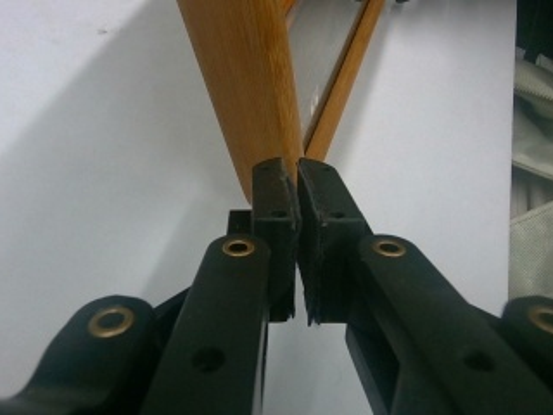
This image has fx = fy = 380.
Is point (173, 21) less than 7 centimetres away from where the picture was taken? No
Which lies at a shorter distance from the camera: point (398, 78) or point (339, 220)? Point (339, 220), by the look of it.
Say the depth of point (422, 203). Its depth is about 16.8 centimetres.
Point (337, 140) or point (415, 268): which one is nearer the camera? Point (415, 268) is nearer.
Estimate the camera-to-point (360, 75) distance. About 19.6 centimetres.
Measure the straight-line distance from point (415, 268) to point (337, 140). I'd say 11.0 centimetres.
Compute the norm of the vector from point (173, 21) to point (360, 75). Close to 9.7 centimetres.
